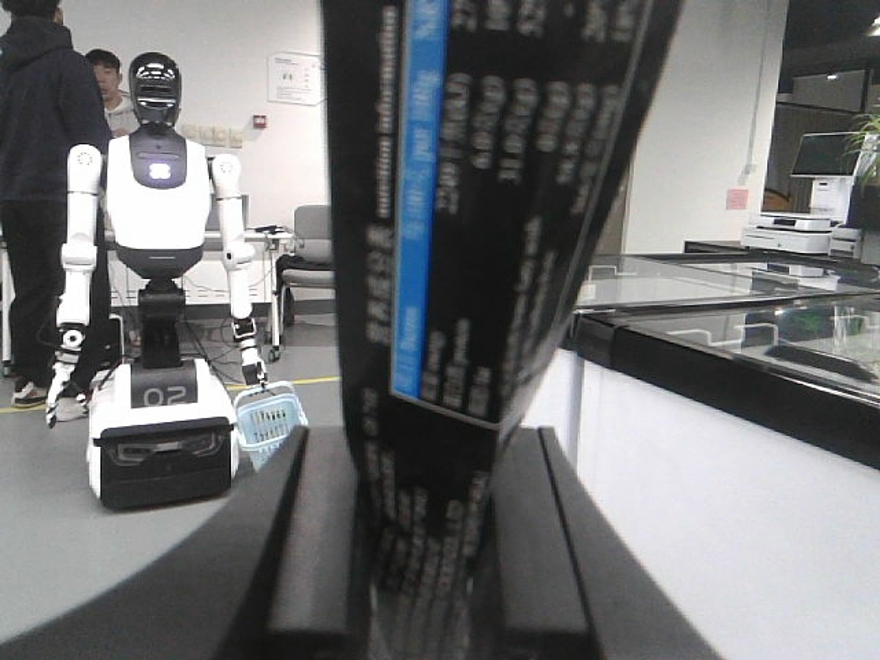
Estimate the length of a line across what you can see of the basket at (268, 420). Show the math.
True size ≈ 23.1 cm
Edges: (239, 436), (300, 405)
Apparent size = √((300 - 239)² + (436 - 405)²) = 68 px
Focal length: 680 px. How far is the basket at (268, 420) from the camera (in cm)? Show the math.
Depth = focal length · true size / apparent size = 680 · 23.1 / 68 = 231.0 cm
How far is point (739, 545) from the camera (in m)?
1.011
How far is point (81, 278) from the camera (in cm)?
209.5
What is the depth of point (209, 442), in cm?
218.1
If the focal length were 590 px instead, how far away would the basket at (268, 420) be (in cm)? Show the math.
Depth = focal length · true size / apparent size = 590 · 23.1 / 68 = 200.4 cm
